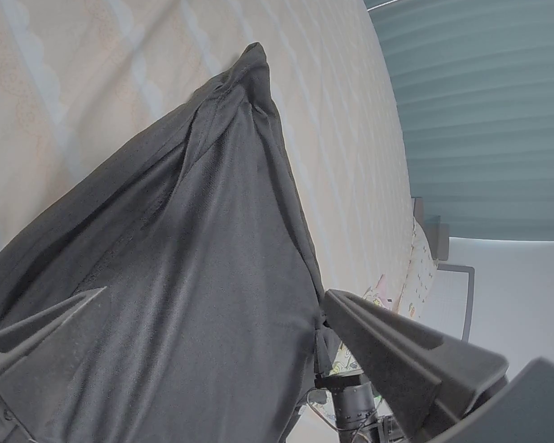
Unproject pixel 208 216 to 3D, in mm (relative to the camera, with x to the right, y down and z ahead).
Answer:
(-56, -3, 190)

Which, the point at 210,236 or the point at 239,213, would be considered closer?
the point at 210,236

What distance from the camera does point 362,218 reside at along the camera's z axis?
0.551 meters

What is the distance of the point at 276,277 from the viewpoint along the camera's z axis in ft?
0.921

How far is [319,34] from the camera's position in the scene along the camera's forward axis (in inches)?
14.14

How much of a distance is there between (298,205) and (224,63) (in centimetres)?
17.8

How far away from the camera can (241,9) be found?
20.1 centimetres

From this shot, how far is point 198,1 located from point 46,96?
0.175m

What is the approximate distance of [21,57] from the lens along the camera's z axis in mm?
61

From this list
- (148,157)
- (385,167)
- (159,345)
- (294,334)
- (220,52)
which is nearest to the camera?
(148,157)

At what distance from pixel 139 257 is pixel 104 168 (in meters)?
0.069

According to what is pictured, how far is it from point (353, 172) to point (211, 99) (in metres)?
0.374

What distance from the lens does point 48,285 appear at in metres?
0.098

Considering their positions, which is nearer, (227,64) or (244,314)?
(227,64)

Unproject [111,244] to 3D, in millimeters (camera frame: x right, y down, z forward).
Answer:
(-108, 19, 131)

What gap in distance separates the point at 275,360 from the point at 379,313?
28.6cm

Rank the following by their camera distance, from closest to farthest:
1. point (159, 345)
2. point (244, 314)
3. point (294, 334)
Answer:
1. point (159, 345)
2. point (244, 314)
3. point (294, 334)

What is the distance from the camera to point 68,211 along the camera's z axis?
0.102 metres

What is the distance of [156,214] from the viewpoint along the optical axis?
0.156 metres

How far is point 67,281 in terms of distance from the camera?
0.109 metres

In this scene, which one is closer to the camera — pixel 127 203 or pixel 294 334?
pixel 127 203

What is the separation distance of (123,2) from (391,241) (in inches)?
38.51

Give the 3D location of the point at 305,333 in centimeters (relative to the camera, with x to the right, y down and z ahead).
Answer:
(5.1, 17.6, 36.8)
